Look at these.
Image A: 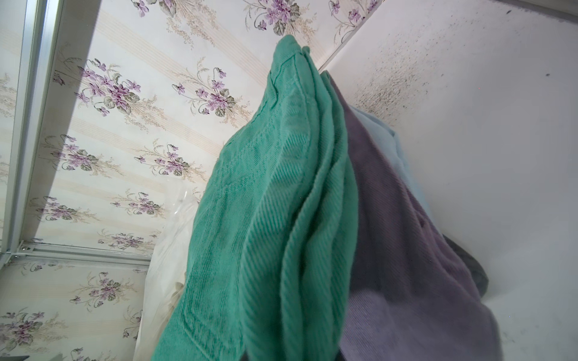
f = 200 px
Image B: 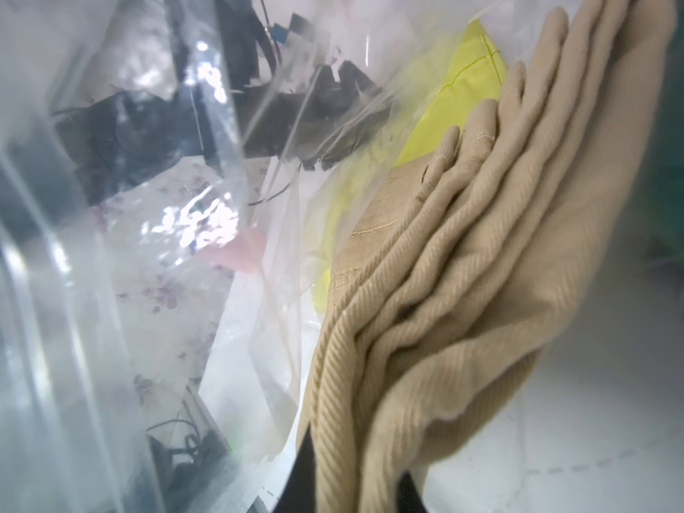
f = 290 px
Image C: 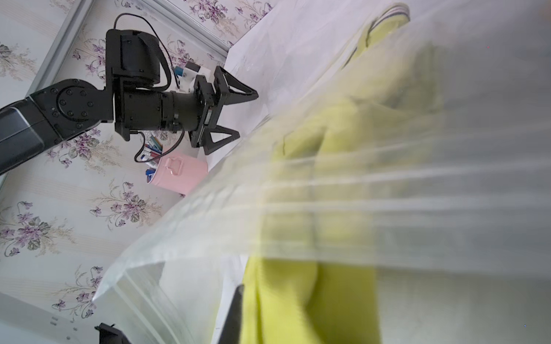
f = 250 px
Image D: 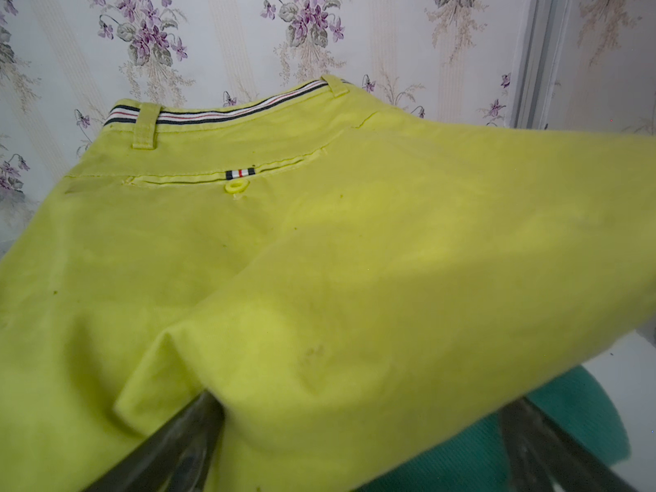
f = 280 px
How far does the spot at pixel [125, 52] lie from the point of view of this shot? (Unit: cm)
42.9 centimetres.
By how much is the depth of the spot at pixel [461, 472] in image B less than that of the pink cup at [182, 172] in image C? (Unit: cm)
34.8 centimetres.
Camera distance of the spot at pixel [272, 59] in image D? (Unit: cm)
42.1 centimetres.
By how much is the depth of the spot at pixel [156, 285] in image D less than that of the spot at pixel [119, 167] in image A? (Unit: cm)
41.2 centimetres.
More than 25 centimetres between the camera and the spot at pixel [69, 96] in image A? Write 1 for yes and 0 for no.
1
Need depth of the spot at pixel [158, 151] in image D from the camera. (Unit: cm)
24.3 centimetres.
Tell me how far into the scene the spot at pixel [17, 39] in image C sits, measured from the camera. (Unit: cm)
51.6 centimetres.
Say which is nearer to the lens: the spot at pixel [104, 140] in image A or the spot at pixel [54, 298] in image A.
The spot at pixel [104, 140] in image A.
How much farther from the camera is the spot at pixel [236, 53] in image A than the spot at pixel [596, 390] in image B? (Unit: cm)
25.1 centimetres.
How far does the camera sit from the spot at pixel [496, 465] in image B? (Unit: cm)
19.1 centimetres.
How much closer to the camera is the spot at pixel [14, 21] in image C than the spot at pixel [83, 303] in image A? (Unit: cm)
17.8 centimetres.
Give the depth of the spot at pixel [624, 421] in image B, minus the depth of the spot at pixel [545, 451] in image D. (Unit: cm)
8.5 centimetres.
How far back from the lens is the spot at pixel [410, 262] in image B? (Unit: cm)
9.4 centimetres.
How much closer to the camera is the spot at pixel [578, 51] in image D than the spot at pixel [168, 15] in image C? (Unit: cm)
39.3 centimetres.
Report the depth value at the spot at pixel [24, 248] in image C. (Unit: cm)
52.7 centimetres.
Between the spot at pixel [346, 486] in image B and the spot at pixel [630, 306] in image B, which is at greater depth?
The spot at pixel [630, 306] in image B.
